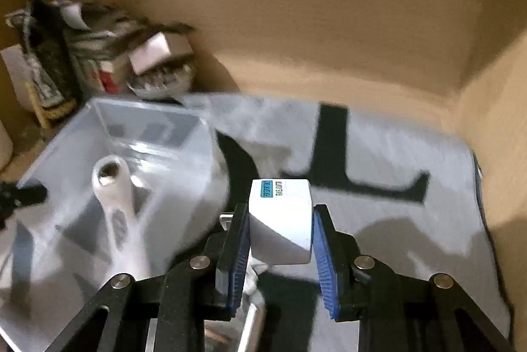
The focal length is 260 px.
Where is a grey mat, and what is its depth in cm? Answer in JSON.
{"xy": [393, 165], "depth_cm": 29.2}
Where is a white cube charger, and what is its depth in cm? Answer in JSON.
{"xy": [282, 225], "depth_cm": 11.4}
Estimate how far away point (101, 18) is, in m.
0.328
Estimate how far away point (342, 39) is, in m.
0.342
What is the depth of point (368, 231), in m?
0.231
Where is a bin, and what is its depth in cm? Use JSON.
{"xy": [73, 156], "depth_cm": 22.8}
